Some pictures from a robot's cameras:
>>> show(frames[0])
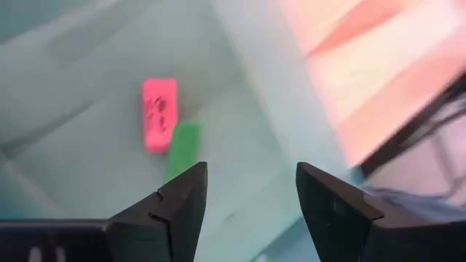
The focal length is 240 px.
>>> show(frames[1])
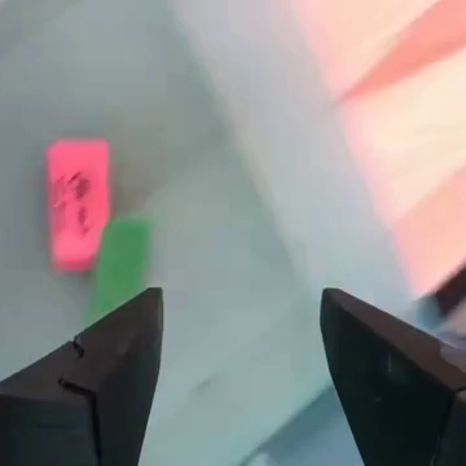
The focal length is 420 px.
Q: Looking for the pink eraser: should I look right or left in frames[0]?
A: left
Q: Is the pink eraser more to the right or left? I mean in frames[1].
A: left
